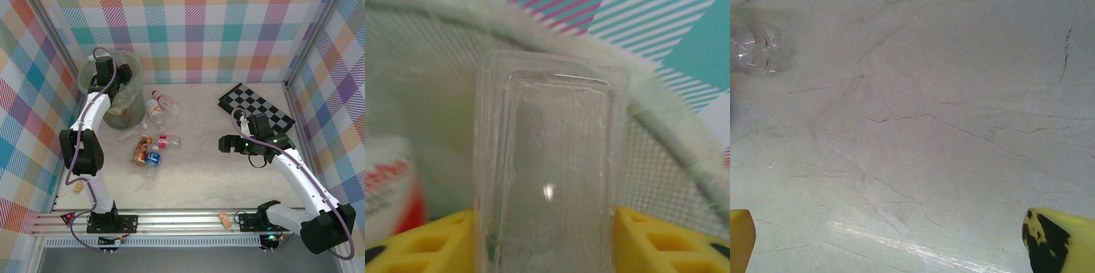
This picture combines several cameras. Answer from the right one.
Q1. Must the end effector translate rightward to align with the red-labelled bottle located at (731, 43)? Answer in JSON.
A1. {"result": false}

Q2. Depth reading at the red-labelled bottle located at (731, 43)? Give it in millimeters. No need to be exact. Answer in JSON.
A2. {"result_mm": 291}

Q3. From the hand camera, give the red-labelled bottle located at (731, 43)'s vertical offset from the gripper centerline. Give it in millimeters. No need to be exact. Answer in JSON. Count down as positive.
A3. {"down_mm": -19}

